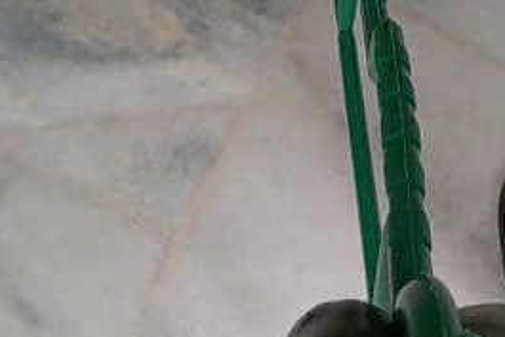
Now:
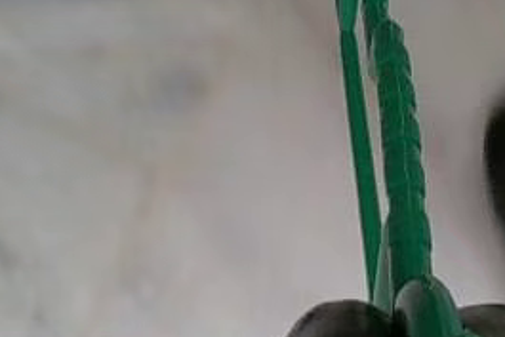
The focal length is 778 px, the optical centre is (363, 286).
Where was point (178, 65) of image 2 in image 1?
[189, 135]
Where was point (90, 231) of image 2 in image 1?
[111, 292]
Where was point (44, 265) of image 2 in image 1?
[69, 324]
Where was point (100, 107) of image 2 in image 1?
[115, 175]
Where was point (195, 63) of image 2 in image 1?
[205, 133]
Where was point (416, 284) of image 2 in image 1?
on the gripper
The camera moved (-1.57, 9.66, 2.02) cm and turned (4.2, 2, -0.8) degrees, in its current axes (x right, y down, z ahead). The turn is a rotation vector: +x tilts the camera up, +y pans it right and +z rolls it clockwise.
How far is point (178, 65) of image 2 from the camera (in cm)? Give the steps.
Same point in image 1: (189, 135)
Lens distortion: small
Corrected for the turn = (189, 135) rotated by (-4.2, -2, 0.8) degrees = (164, 190)
Disparity in y = 190 − 65 = 125 px
Pixels from centre = 190 − 286 = -96 px
Depth = (focal length × move down − pixels from centre × move ahead) / disparity = (778 × 9.66 − (-96) × 2.02) / 125 = (7515.48 − (-193.92)) / 125 = 7709.4 / 125 = 61.7 cm
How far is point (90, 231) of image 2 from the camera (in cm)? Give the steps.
Same point in image 1: (111, 292)
Lens distortion: small
Corrected for the turn = (111, 292) rotated by (-4.2, -2, 0.8) degrees = (79, 346)
Disparity in y = 346 − 231 = 115 px
Pixels from centre = 346 − 286 = 60 px
Depth = (focal length × move down − pixels from centre × move ahead) / disparity = (778 × 9.66 − 60 × 2.02) / 115 = (7515.48 − 121.2) / 115 = 7394.28 / 115 = 64.3 cm
